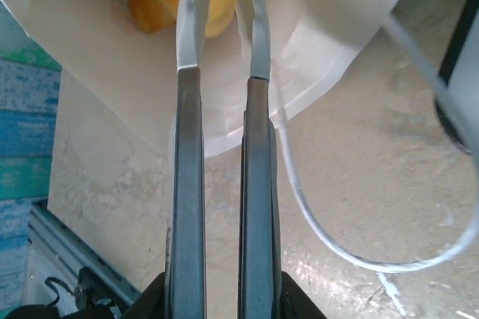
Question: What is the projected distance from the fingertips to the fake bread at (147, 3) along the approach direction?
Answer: Approximately 19.0 centimeters.

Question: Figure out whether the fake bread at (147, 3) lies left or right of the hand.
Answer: Left.

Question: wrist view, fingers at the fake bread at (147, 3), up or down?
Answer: Up.

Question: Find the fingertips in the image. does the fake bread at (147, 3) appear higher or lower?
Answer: Higher.

